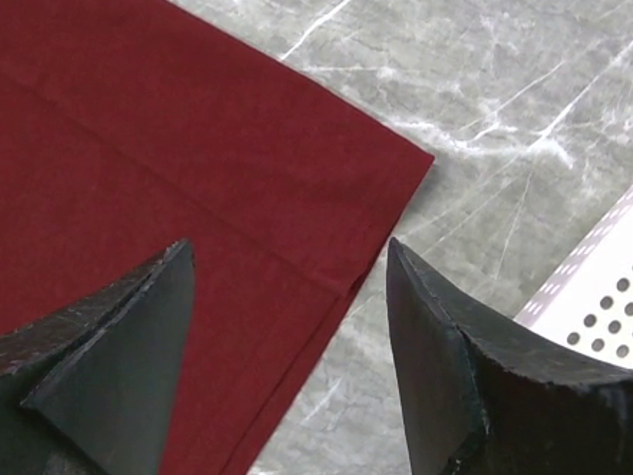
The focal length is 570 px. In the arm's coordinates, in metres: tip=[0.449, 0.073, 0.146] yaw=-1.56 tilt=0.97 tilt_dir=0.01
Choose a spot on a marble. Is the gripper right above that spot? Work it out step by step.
Marble: pixel (533, 9)
Going straight down, the gripper lands at: (301, 247)
Error right in the image: about 0.118 m
Error up in the image: about 0.121 m
Image right, in the arm's axes = (cos(yaw), sin(yaw)) = (cos(-1.56), sin(-1.56)) = (0.011, -1.000)
Image up, in the arm's axes = (-sin(yaw), cos(yaw)) = (1.000, 0.011)
Move = error right * image right + error up * image up = 0.118 * (0.011, -1.000) + 0.121 * (1.000, 0.011) = (0.122, -0.117) m
Target = tip + move = (0.449, 0.073) + (0.122, -0.117) = (0.571, -0.044) m
Length of the move = sqrt(0.122^2 + (-0.117)^2) = 0.169 m
Lined up (within 0.02 m)? 0.169 >= 0.02, so no
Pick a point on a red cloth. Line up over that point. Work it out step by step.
Red cloth: pixel (45, 124)
Going straight down, the gripper lands at: (301, 247)
Error right in the image: about -0.129 m
Error up in the image: about 0.061 m
Image right, in the arm's axes = (cos(yaw), sin(yaw)) = (cos(-1.56), sin(-1.56)) = (0.011, -1.000)
Image up, in the arm's axes = (-sin(yaw), cos(yaw)) = (1.000, 0.011)
Move = error right * image right + error up * image up = -0.129 * (0.011, -1.000) + 0.061 * (1.000, 0.011) = (0.060, 0.130) m
Target = tip + move = (0.449, 0.073) + (0.060, 0.130) = (0.509, 0.203) m
Length of the move = sqrt(0.060^2 + 0.130^2) = 0.143 m
Lined up already (within 0.02 m)? 0.143 >= 0.02, so no
